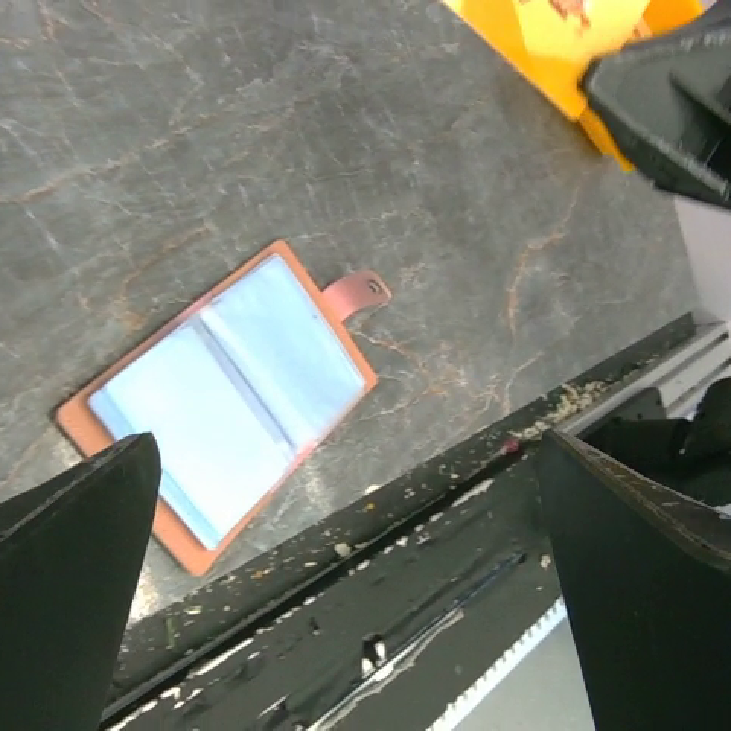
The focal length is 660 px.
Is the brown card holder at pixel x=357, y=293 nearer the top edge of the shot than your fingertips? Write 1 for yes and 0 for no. 1
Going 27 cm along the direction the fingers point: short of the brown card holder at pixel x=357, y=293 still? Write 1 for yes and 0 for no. 0
